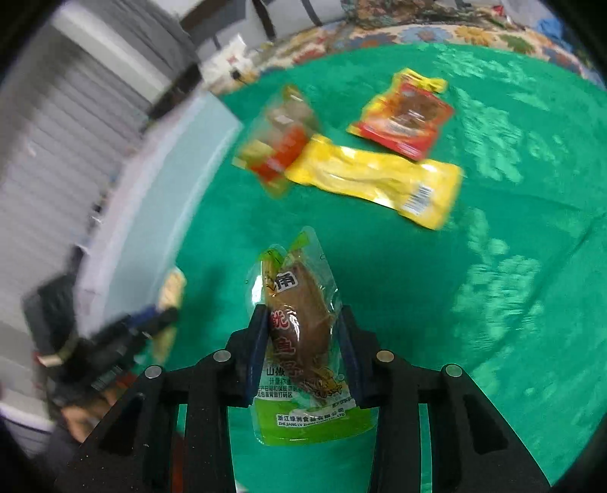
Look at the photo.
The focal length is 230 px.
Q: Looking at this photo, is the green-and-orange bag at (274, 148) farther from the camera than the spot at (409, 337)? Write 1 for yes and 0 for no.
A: 1
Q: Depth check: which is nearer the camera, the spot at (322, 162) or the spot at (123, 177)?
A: spot at (322, 162)
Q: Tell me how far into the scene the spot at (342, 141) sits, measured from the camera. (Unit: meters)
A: 0.255
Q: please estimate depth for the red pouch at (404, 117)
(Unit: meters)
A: 0.203
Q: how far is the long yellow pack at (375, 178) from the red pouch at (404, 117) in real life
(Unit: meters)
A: 0.091
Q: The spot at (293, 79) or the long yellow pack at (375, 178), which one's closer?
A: long yellow pack at (375, 178)
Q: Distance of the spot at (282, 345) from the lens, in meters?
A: 0.100
